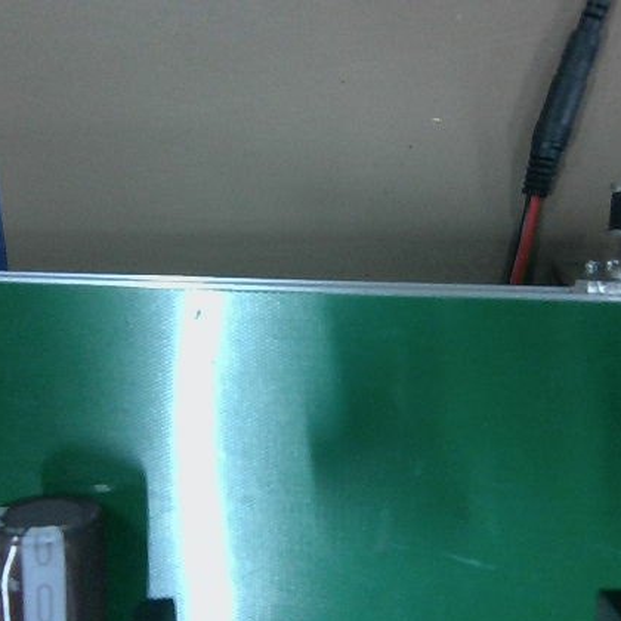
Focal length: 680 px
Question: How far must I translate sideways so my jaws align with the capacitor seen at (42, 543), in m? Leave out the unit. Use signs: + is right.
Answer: -0.084

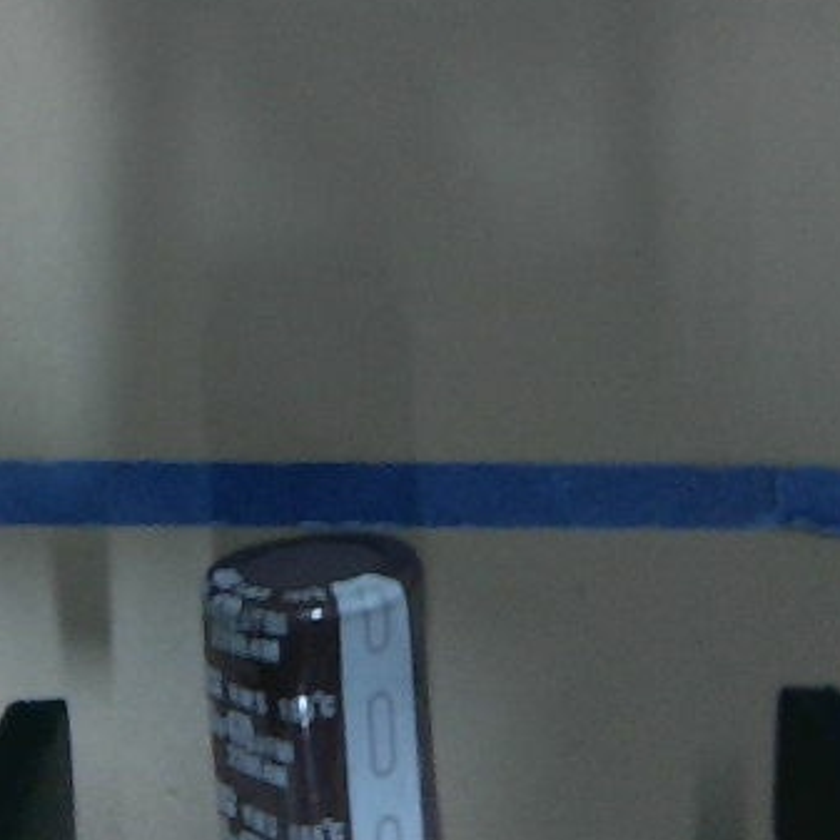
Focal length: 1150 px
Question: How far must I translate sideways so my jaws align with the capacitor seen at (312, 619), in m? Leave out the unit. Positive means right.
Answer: -0.014

